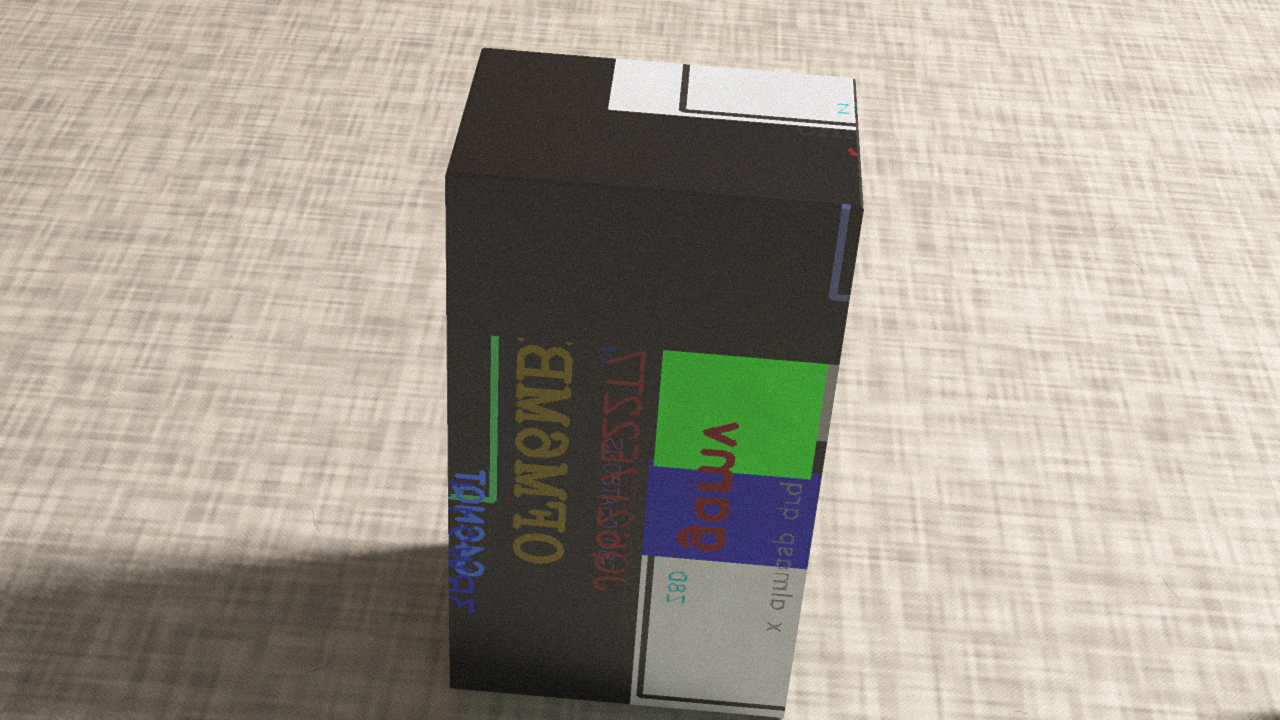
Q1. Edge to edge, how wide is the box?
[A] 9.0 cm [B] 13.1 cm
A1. A

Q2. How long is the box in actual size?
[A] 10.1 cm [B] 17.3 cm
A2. B

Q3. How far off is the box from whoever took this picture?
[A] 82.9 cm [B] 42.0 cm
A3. B

